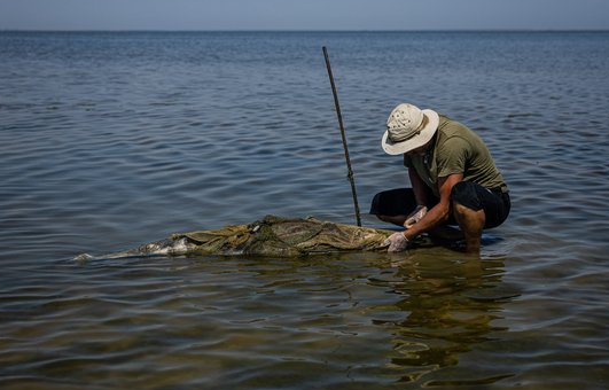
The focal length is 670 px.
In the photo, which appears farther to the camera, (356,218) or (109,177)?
(109,177)

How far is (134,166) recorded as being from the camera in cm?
1104

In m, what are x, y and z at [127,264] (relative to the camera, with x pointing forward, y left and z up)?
(6.56, 1.72, -0.68)

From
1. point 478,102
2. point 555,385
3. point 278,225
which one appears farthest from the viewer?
point 478,102

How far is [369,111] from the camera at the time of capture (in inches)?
735

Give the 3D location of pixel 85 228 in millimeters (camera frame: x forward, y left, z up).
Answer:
(7787, 2541, -392)

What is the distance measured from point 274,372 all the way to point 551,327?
220 centimetres

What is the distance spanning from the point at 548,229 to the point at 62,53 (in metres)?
54.4

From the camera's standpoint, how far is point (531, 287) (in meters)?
6.00

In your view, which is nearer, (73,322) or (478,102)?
(73,322)

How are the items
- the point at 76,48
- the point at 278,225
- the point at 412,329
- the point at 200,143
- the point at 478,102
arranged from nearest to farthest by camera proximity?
the point at 412,329, the point at 278,225, the point at 200,143, the point at 478,102, the point at 76,48

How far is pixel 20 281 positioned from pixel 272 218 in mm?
2421

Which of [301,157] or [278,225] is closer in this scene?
[278,225]

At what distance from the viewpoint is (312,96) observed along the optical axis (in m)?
22.8

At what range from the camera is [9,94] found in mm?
21717

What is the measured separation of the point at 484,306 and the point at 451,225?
1838 millimetres

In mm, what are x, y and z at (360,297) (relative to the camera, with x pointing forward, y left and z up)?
(5718, -479, -874)

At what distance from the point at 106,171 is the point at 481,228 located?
21.2 feet

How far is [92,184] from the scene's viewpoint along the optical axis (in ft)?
32.3

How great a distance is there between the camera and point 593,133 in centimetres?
1457

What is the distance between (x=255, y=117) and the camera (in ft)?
56.6

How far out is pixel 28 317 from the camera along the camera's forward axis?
17.3ft

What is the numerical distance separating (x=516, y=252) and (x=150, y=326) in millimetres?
3877
